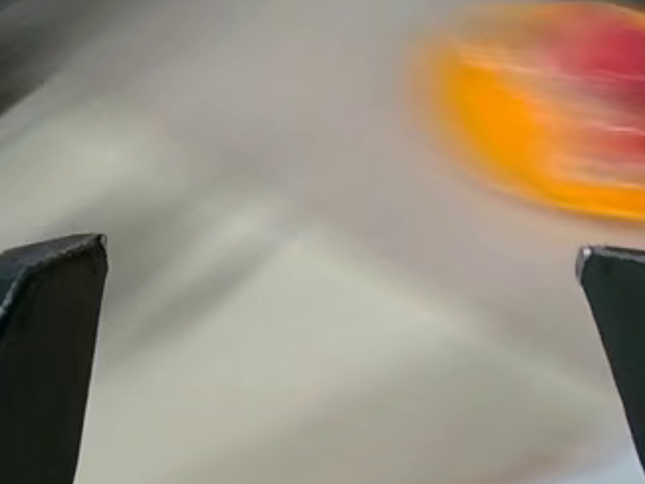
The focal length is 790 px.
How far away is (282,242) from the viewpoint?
0.366m

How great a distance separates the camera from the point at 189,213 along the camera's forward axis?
378 mm

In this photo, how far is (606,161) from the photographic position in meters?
0.394

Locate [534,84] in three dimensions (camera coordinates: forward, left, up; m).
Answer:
(0.422, -0.113, 0.085)

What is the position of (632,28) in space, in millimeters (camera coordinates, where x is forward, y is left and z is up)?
(440, -172, 119)

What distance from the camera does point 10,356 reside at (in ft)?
0.225

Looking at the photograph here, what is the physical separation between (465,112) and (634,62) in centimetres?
9.5

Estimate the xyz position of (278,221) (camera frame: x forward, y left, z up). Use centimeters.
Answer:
(37.6, 2.1, 1.0)

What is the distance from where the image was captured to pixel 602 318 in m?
0.102

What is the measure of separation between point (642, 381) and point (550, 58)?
36.8 centimetres

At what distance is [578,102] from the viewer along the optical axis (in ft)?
1.352

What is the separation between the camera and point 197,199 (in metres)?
0.385

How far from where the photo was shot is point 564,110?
41.1cm

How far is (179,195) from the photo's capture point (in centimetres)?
38.6

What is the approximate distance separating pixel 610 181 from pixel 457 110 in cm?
9.2
